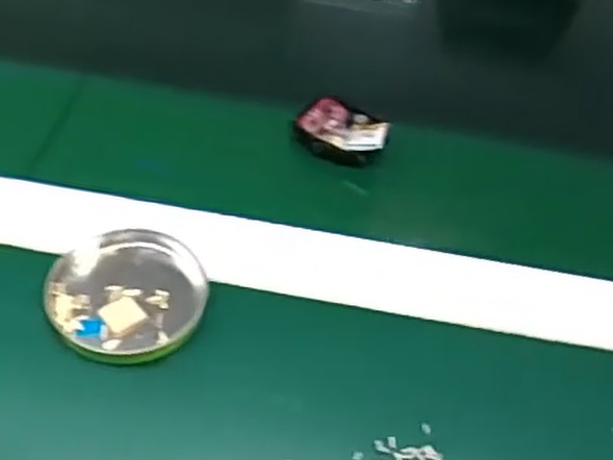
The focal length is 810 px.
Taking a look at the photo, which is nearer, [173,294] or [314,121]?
[173,294]

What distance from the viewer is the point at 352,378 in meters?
0.342

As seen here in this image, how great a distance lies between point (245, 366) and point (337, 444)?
2.04 inches

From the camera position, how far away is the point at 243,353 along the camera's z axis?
0.343 meters

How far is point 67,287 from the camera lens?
13.81 inches

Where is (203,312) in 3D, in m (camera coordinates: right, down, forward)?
(-0.044, 0.036, 0.349)

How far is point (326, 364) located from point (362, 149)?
12.8cm

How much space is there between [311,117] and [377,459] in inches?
7.86

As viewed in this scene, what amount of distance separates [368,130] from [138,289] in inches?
6.02

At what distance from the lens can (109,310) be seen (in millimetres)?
347

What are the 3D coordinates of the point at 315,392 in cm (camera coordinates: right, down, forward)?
(0.4, 6.7, 33.4)

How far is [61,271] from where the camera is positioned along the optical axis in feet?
1.152

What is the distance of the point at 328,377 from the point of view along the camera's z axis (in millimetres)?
340

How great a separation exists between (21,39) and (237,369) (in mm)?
2308

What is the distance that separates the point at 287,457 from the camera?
0.311 meters

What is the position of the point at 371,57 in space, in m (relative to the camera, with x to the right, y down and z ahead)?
(0.101, -0.269, 1.267)

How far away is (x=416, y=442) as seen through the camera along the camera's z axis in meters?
0.319

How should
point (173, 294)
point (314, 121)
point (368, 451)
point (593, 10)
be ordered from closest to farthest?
point (368, 451) < point (173, 294) < point (314, 121) < point (593, 10)

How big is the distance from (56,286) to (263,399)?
0.339ft

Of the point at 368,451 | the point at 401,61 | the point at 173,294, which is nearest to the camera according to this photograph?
the point at 368,451

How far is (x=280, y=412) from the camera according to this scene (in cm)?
32.6

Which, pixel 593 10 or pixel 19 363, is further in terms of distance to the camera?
pixel 593 10

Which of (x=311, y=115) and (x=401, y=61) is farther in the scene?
(x=401, y=61)
